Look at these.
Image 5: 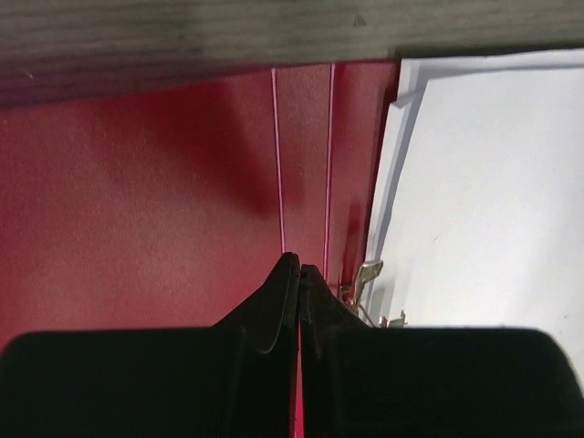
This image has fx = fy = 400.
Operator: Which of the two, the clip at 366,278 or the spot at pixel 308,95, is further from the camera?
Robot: The clip at 366,278.
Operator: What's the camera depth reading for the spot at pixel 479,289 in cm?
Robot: 20.0cm.
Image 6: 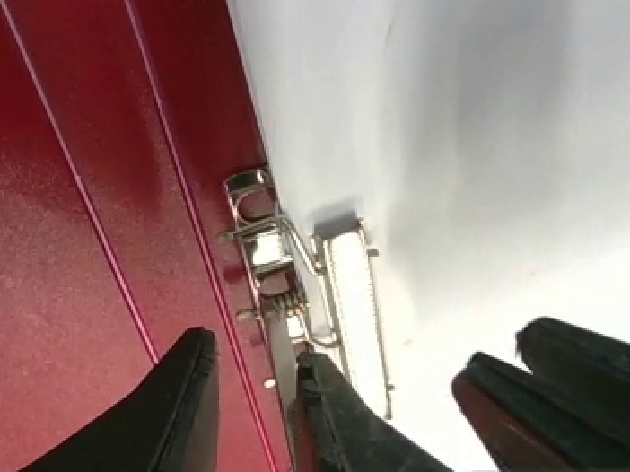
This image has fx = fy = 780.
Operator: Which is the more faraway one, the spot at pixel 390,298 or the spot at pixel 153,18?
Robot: The spot at pixel 390,298.
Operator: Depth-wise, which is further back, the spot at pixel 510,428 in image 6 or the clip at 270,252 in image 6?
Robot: The clip at 270,252 in image 6.
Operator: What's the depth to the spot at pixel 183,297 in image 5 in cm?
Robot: 17.4cm.
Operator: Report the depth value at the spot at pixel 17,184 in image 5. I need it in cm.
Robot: 13.3cm.
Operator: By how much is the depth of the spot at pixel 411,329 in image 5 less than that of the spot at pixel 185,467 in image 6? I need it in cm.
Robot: 5.2cm.
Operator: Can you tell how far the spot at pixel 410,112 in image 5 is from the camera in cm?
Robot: 13.2cm.
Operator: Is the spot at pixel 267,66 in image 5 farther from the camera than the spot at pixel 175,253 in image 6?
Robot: No.
